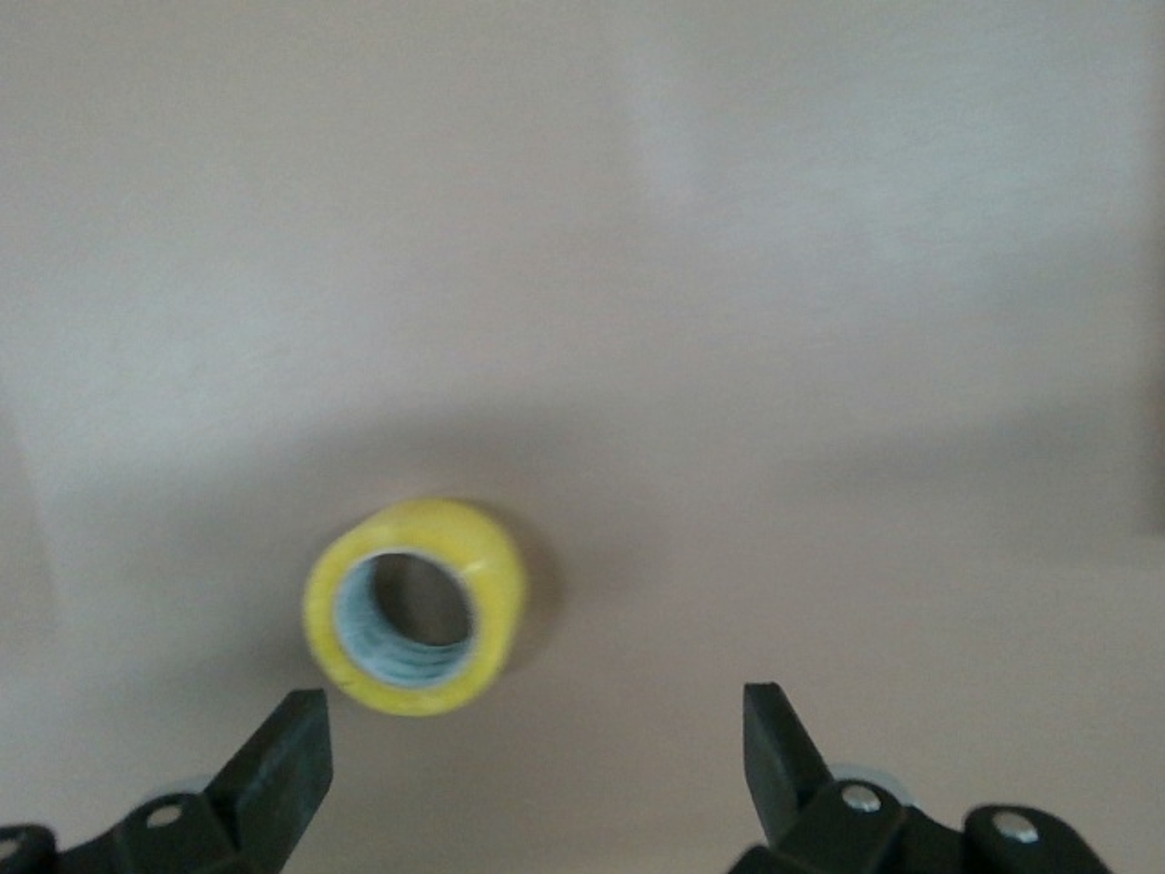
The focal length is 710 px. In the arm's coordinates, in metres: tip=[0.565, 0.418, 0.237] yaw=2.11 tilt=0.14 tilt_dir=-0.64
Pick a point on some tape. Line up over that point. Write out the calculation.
Tape: at (403, 674)
Going straight down, the gripper lands at: (615, 477)
Offset right in the image: about -0.111 m
Offset up in the image: about -0.100 m
Image right, in the arm's axes = (cos(yaw), sin(yaw)) = (cos(2.11), sin(2.11)) = (-0.513, 0.858)
Image up, in the arm's axes = (-sin(yaw), cos(yaw)) = (-0.858, -0.513)
Move = offset right * image right + offset up * image up = -0.111 * (-0.513, 0.858) + (-0.100) * (-0.858, -0.513) = (0.143, -0.044) m
Goal = tip + move = (0.565, 0.418) + (0.143, -0.044) = (0.708, 0.374) m
Distance to move = sqrt(0.143^2 + (-0.044)^2) = 0.150 m
Lined up before moving (within 0.02 m)? 0.150 >= 0.02, so no
